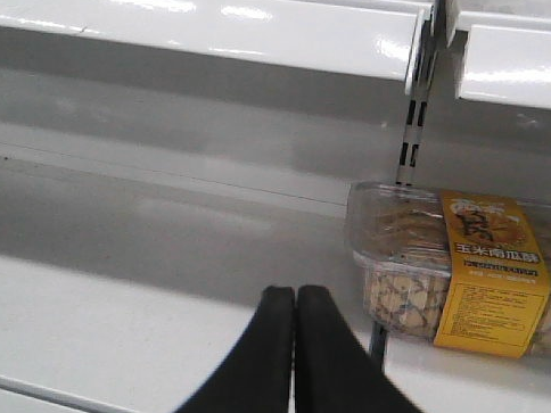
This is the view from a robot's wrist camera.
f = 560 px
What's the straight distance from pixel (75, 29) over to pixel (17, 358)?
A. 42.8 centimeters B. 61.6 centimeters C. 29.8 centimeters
C.
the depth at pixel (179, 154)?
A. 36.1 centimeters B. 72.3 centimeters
B.
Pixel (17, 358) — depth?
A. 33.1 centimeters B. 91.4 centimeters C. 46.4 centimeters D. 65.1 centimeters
C.
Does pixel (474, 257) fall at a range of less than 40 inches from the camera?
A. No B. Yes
B.
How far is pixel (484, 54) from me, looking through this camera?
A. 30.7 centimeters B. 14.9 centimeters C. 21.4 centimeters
C.
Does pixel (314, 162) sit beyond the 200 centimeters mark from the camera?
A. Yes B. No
B.
